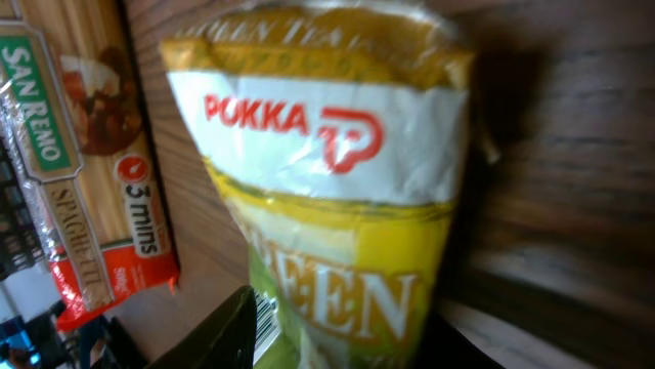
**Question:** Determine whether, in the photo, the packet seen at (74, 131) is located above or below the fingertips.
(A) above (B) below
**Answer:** A

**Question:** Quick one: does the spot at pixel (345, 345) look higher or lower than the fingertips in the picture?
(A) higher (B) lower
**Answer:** B

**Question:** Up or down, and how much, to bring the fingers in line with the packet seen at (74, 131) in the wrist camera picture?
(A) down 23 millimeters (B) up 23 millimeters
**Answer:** B

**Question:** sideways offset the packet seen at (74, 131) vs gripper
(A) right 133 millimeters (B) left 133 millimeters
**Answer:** B

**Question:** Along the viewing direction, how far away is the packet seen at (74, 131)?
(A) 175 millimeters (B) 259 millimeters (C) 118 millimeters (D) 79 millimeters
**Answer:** A

